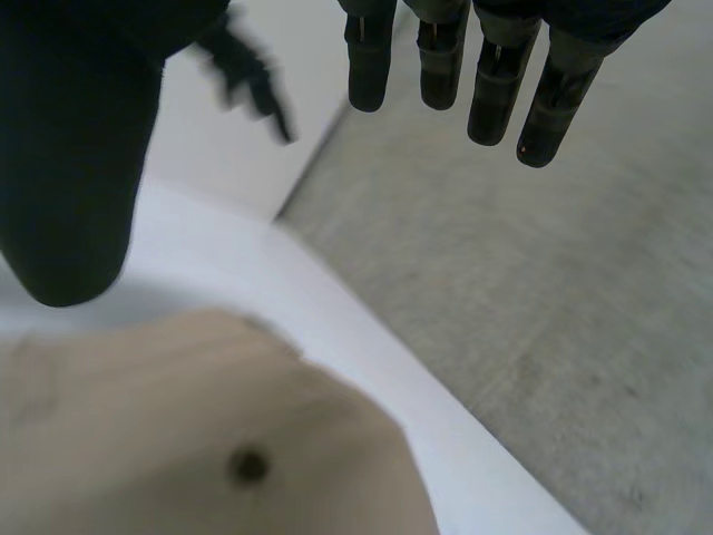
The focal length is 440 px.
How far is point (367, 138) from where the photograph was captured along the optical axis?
0.873 metres

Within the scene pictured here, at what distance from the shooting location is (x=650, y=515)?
0.504 metres

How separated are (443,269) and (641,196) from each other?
290 millimetres

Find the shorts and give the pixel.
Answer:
(168, 436)

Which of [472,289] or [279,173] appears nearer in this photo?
[472,289]

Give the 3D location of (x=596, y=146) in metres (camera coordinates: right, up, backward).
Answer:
(0.342, 0.164, -0.610)

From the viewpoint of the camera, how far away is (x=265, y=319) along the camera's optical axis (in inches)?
24.11

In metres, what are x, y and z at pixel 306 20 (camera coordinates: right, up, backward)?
(-0.082, 0.435, -0.780)

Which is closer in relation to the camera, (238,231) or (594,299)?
(594,299)

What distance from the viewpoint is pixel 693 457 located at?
49.1 centimetres

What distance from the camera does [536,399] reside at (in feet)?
1.968

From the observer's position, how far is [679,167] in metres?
0.547

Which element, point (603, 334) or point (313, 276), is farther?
point (313, 276)

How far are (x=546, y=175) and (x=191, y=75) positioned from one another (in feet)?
1.934

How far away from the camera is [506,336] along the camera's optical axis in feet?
2.101

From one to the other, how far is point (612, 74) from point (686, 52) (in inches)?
3.28

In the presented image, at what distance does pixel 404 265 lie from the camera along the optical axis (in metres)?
0.766

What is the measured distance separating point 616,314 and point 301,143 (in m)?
0.650
